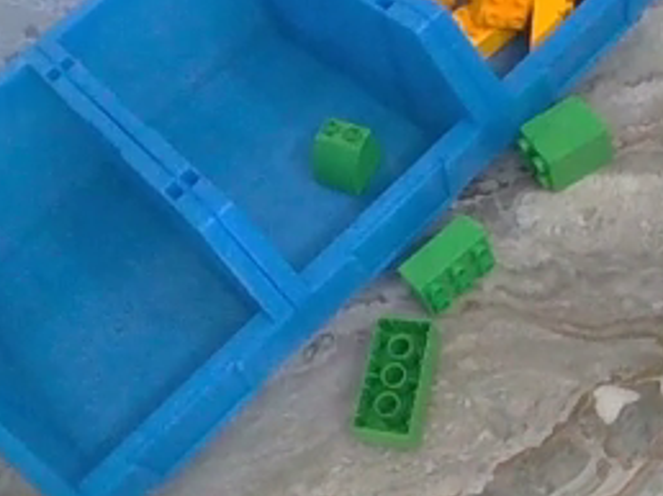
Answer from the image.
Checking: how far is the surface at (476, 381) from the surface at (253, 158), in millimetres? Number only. 213
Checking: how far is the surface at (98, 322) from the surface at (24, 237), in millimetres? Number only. 89
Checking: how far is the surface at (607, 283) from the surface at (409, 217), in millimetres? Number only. 110
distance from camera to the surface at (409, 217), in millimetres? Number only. 559
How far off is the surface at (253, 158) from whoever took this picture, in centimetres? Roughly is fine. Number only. 65
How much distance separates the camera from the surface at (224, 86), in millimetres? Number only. 693
